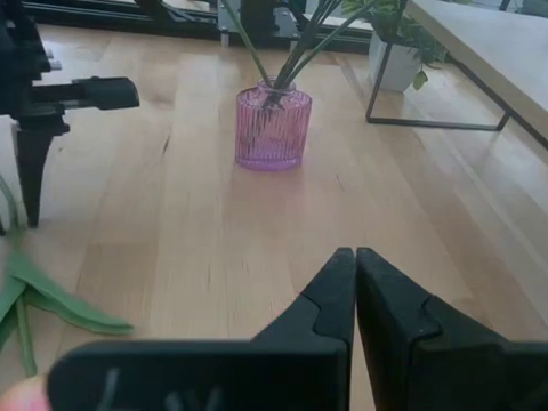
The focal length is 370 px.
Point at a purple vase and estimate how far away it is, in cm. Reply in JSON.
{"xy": [273, 110], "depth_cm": 30.0}
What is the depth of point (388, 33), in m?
0.455
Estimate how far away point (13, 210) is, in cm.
26.9
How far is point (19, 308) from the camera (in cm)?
21.7
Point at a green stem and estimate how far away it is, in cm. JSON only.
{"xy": [24, 331], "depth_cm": 20.8}
